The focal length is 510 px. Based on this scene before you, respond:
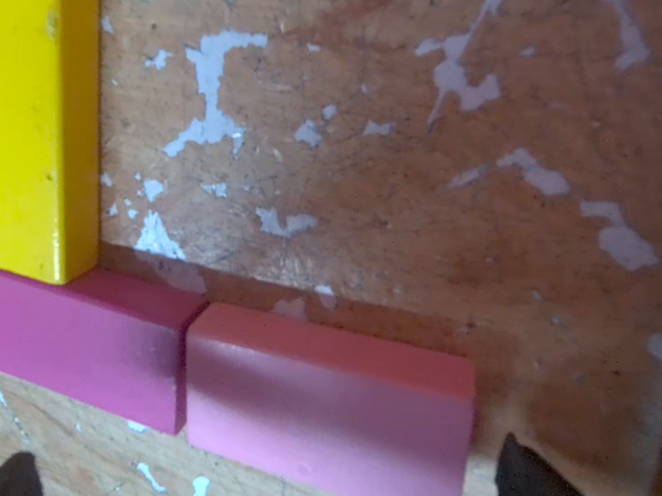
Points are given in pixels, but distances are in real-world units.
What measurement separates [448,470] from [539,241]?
0.148ft

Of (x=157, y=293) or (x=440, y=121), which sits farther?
(x=157, y=293)

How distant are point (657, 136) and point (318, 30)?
0.208 feet

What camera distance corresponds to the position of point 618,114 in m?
0.09

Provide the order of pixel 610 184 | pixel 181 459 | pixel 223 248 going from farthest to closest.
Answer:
pixel 181 459 → pixel 223 248 → pixel 610 184

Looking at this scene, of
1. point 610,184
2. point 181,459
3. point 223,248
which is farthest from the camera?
point 181,459

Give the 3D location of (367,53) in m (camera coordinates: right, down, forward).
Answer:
(0.007, -0.037, 0.100)

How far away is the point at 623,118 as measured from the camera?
94mm

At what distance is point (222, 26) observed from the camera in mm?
105

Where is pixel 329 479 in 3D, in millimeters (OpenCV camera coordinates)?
(-1, 46, 115)

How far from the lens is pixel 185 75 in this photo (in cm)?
11.0

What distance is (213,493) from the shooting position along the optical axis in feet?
0.47

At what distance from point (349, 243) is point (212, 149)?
3.7 centimetres

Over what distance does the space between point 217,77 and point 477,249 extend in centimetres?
6.5

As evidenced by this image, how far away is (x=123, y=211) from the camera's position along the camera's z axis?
125 millimetres

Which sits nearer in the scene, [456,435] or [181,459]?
[456,435]

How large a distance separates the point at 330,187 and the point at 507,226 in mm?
36

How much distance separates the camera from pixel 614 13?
0.09 metres

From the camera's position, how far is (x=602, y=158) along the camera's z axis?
97 mm

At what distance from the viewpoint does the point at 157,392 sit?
0.12 metres

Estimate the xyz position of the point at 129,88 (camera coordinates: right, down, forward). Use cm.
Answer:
(-4.9, -3.6, 11.5)
